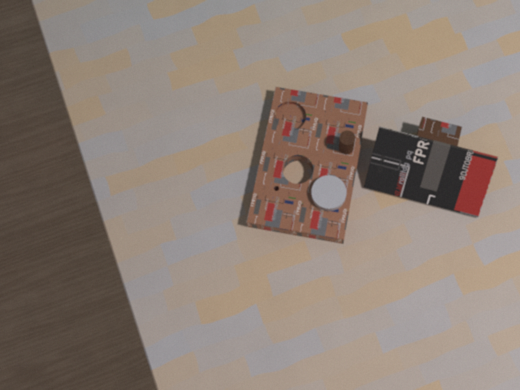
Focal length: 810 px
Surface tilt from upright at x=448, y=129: 90 deg
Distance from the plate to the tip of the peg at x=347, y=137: 0.034 meters
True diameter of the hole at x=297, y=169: 0.039 meters
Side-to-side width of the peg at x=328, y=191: 0.043 meters
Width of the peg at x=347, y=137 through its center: 0.019 meters
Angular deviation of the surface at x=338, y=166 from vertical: 90 deg
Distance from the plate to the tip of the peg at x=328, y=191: 0.010 meters
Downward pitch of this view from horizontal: 72 deg
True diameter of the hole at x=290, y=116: 0.041 meters
